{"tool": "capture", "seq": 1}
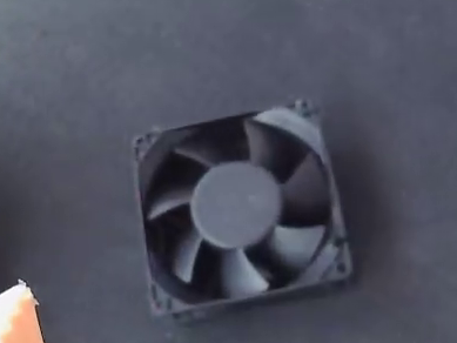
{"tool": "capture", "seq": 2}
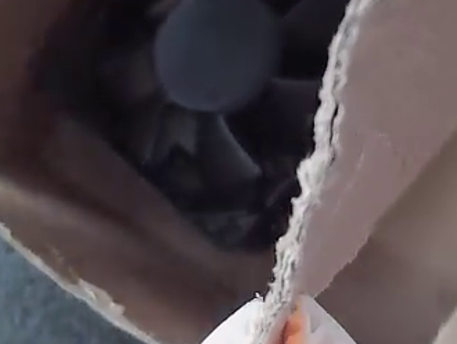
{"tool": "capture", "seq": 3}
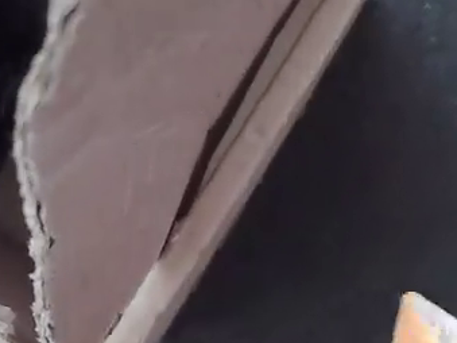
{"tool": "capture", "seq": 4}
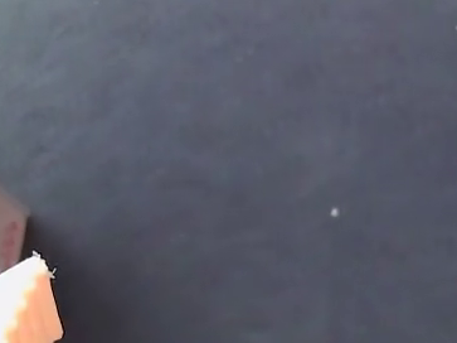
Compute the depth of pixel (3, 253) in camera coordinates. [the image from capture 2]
28.4 centimetres
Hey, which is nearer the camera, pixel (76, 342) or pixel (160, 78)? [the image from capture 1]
Pixel (76, 342)
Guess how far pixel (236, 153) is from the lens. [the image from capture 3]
13.1 centimetres
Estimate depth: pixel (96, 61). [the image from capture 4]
36.5 centimetres
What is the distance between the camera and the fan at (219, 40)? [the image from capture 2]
23.3 centimetres
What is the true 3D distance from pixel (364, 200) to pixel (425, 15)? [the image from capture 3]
6.2 centimetres
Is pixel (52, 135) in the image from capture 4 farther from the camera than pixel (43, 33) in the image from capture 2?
Yes
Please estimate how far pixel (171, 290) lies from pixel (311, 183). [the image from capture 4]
8.5 centimetres
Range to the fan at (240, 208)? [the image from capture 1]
30.1 centimetres
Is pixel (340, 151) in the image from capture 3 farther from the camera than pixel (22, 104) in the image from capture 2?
No
